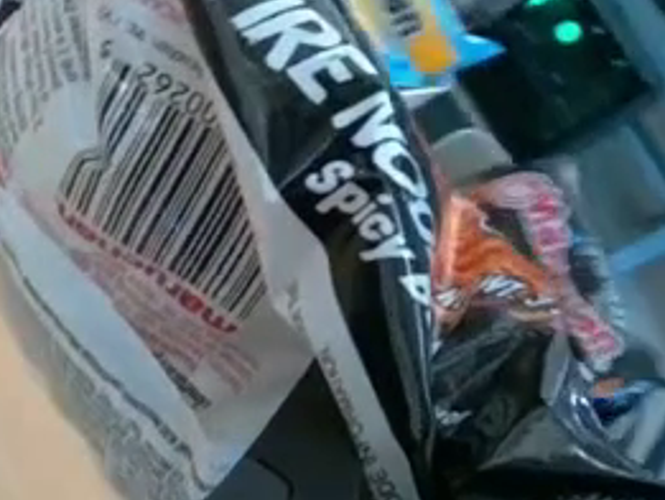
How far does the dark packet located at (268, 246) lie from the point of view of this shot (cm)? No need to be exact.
10 cm
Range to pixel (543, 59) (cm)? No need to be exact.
275 cm
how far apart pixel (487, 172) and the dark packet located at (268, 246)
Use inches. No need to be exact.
11 in
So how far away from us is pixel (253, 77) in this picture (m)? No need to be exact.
0.10 m
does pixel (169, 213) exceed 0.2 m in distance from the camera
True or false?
False
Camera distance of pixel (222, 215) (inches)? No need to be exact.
4 in
